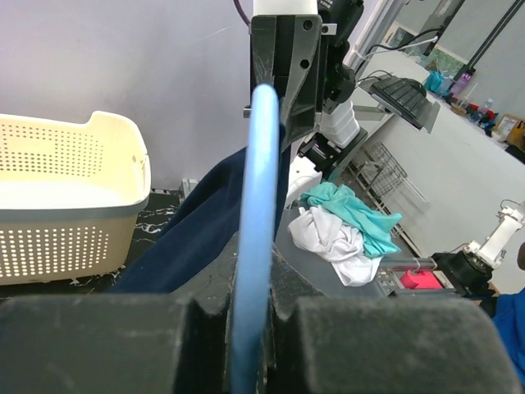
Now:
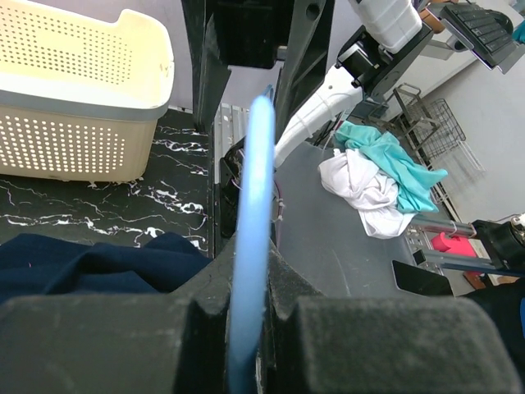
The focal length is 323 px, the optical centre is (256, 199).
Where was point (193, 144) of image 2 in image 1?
[168, 223]
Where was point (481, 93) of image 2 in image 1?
[412, 135]
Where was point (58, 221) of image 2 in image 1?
hidden
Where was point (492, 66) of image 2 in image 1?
[419, 128]
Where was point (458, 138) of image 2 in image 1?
[401, 175]
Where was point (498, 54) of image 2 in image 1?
[421, 117]
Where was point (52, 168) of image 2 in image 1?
[33, 272]
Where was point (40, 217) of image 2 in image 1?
hidden
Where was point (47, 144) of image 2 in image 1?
[30, 251]
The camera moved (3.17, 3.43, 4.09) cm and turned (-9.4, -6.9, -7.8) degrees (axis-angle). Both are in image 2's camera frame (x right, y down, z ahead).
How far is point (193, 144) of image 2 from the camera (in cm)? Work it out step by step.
Match in image 1: (168, 223)
Lens distortion: small
With the camera's turn undone = (168, 223) rotated by (9.4, 6.9, 7.8) degrees = (210, 161)
Disparity in x = 210 − 193 = 17 px
Pixels from centre = 210 − 256 = -46 px
Depth = (focal length × move right − pixels from centre × move ahead) / disparity = (323 × 3.17 − (-46) × 4.09) / 17 = (1023.91 − (-188.14)) / 17 = 1212.05 / 17 = 71.3 cm
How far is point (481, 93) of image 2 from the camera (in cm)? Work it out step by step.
Match in image 1: (412, 135)
Lens distortion: small
With the camera's turn undone = (412, 135) rotated by (9.4, 6.9, 7.8) degrees = (484, 98)
Disparity in y = 98 − 93 = 5 px, too small to triangulate
Depth by eye ≈ 224.4 cm
